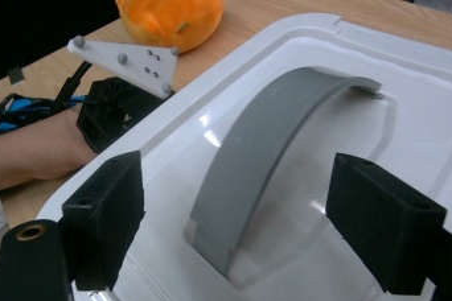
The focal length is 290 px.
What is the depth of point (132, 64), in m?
0.20
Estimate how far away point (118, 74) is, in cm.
19.1
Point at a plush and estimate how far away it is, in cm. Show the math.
Location: (165, 23)
Edge pixels: (124, 26), (216, 26)
Apparent size = 216 - 124 = 92 px
Real size: about 12.9 cm
Distance = focal length * real size / apparent size = 290 * 12.9 / 92 = 40.7 cm
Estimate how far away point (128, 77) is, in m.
0.19
